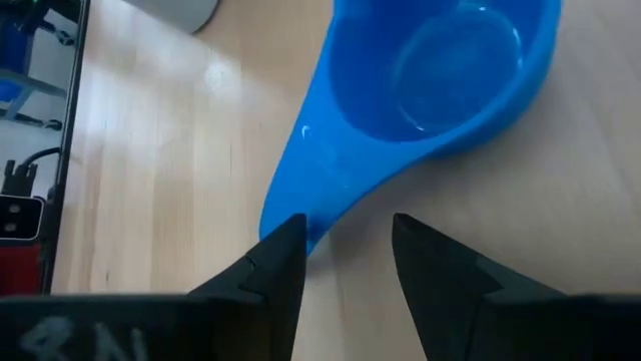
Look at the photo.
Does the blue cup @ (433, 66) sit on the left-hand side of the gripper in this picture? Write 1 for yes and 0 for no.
0

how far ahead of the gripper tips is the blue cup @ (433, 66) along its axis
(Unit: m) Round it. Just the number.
0.02

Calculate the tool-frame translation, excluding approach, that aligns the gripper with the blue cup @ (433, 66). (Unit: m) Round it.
right by 0.03; up by 0.05

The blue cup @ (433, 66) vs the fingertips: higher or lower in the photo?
higher

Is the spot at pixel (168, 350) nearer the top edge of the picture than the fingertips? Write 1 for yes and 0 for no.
0

